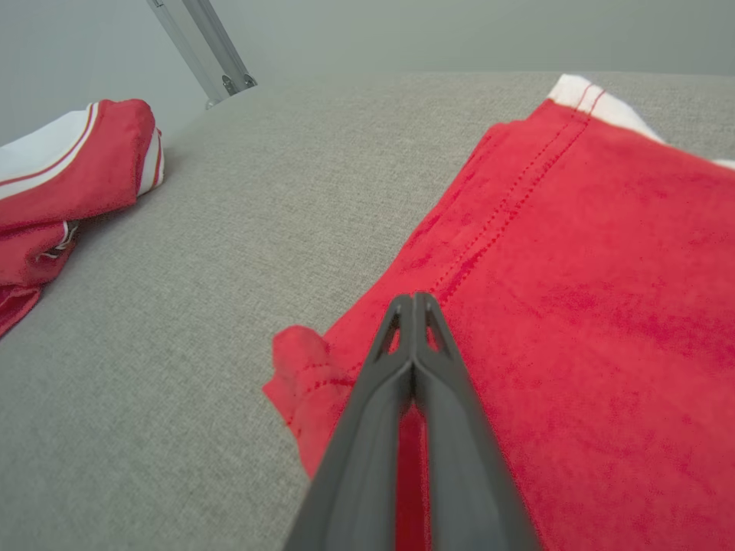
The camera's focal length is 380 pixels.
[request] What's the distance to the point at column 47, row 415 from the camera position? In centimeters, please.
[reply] It's roughly 21.1 centimeters from the lens.
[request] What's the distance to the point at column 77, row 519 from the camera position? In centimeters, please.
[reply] It's roughly 16.7 centimeters from the lens.
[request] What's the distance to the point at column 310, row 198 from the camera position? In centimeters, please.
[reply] It's roughly 24.2 centimeters from the lens.
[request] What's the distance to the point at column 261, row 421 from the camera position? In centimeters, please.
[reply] It's roughly 15.7 centimeters from the lens.
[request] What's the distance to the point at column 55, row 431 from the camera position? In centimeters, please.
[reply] It's roughly 20.2 centimeters from the lens.
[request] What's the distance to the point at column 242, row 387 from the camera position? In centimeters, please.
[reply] It's roughly 17.0 centimeters from the lens.
